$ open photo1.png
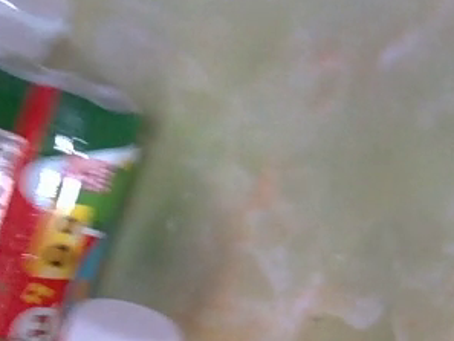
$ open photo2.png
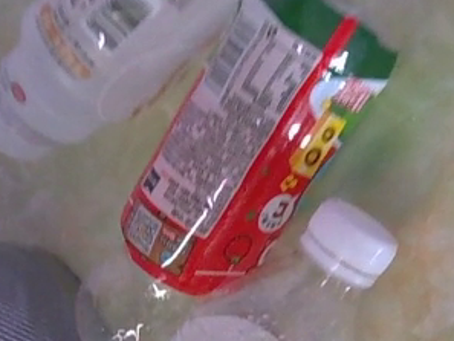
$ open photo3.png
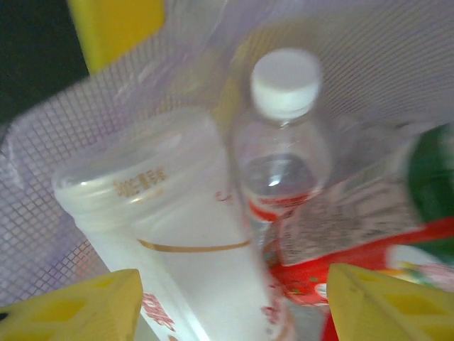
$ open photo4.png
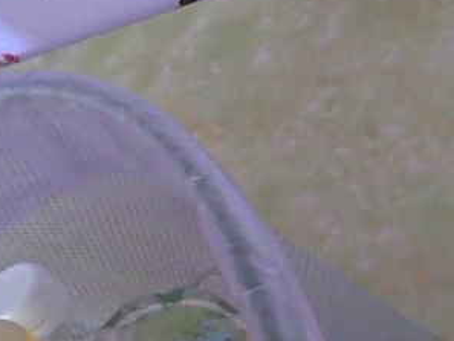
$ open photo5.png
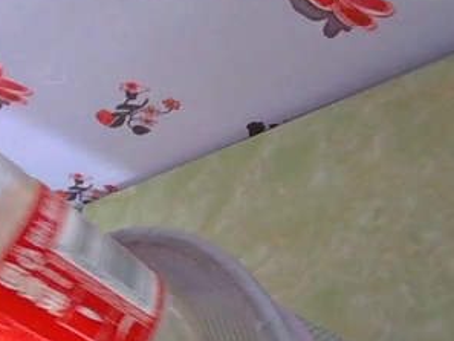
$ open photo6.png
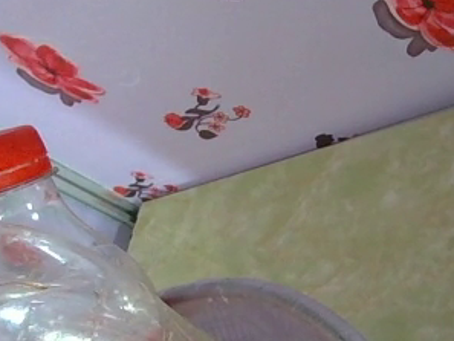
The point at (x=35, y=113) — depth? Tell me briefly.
About 80.9 centimeters from the camera.
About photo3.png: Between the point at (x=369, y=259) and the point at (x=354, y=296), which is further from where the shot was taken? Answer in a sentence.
My answer is the point at (x=369, y=259).
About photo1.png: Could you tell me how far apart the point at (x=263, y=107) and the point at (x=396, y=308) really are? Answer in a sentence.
I get 7.8 centimeters.
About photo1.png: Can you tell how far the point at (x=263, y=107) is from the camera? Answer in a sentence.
The depth is 19.8 centimeters.
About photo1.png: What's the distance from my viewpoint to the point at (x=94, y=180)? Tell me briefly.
About 19.2 centimeters.
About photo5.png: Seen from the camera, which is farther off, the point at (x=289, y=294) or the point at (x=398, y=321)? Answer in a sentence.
The point at (x=289, y=294) is farther.
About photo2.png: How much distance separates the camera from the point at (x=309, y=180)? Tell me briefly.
23.1 centimeters from the camera.
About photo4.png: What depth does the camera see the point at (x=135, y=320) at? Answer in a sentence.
It's about 21.8 centimeters away.
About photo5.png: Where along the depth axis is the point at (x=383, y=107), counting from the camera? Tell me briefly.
About 57.7 centimeters from the camera.
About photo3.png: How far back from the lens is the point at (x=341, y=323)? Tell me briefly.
Looks like 8.4 centimeters.
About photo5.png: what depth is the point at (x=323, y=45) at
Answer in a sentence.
The point at (x=323, y=45) sits about 59.2 centimeters away.
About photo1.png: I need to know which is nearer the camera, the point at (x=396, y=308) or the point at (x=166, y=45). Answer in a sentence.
That would be the point at (x=396, y=308).
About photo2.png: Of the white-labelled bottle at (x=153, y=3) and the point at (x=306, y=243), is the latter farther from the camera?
no
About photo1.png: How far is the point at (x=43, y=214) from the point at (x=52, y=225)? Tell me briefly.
About 0.5 centimeters.
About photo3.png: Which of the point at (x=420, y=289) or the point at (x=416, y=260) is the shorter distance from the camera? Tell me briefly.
Closer: the point at (x=420, y=289)
